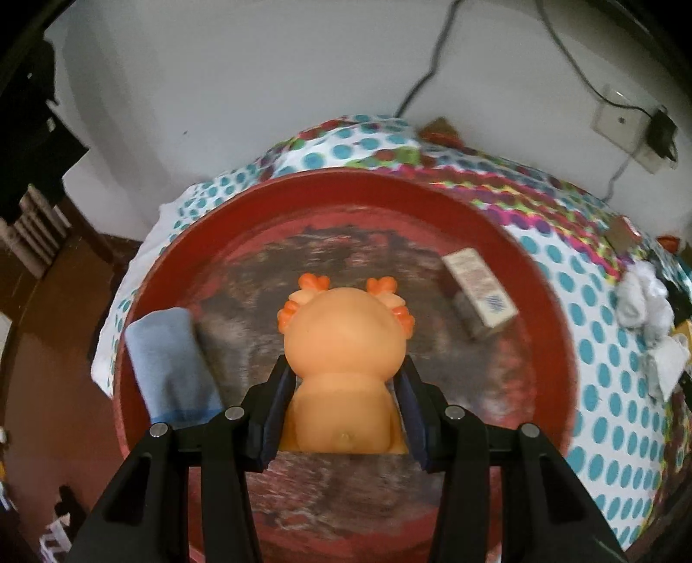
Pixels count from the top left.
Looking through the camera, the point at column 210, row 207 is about 472mm away.
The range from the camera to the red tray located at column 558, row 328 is 145mm.
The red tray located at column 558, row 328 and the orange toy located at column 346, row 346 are 161mm apart.
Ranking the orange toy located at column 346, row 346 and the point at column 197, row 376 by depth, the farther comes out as the point at column 197, row 376.
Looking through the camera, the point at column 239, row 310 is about 199mm away.
